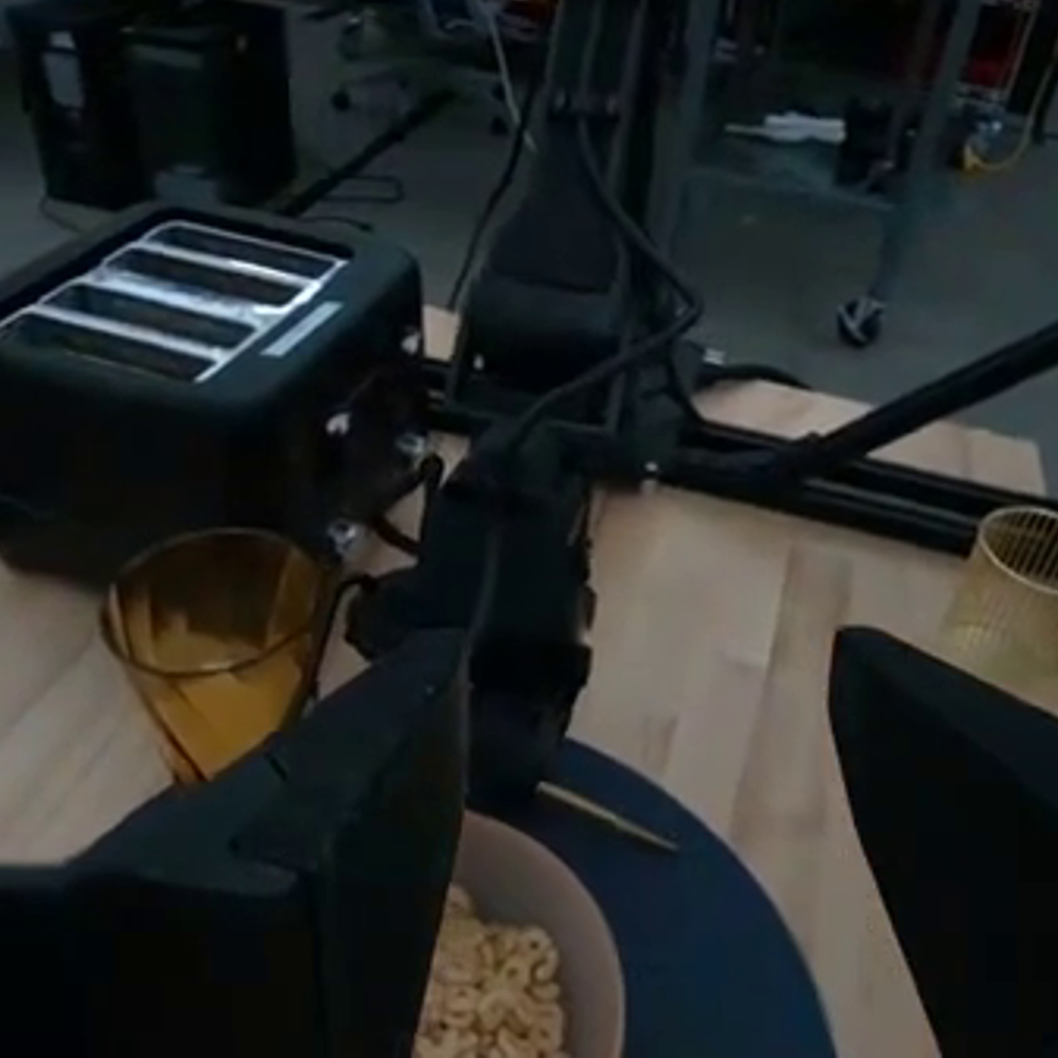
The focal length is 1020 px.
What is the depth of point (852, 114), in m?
2.81
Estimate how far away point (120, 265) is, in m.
0.67
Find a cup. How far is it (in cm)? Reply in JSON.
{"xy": [211, 604], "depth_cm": 46.7}
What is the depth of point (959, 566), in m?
0.75
